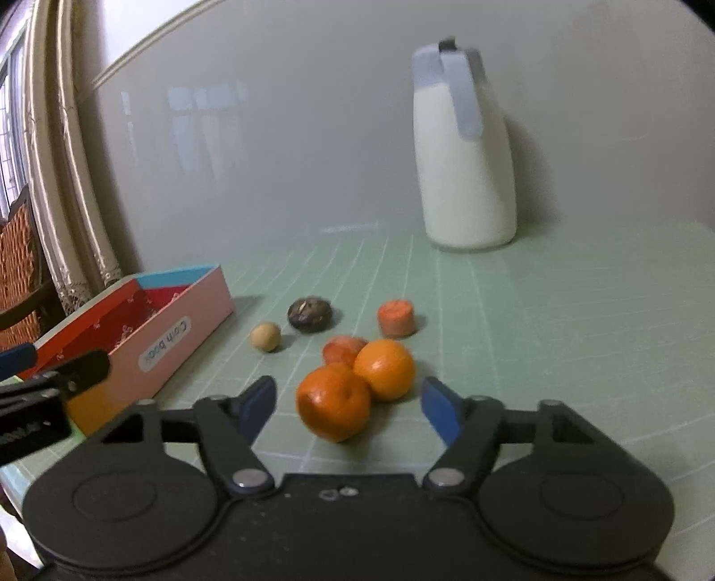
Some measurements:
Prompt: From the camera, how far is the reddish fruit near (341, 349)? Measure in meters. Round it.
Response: 0.22 meters.

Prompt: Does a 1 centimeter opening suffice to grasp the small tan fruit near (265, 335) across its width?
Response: No.

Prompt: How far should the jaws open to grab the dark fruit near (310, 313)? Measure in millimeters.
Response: 42 millimeters.

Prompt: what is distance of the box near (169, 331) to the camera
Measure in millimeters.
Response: 276 millimeters.

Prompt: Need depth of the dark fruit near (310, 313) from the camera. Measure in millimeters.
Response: 293 millimeters.

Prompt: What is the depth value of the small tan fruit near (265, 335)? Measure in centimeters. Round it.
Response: 28 centimeters.

